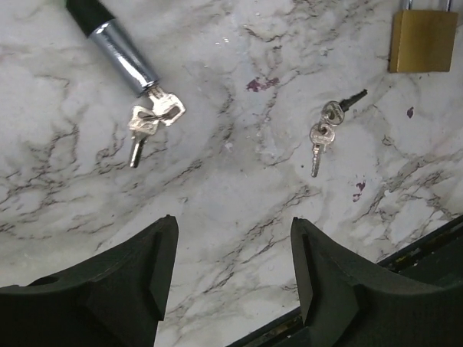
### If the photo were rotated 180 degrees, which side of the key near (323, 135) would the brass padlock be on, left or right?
left

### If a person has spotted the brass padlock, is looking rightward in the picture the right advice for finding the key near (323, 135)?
no

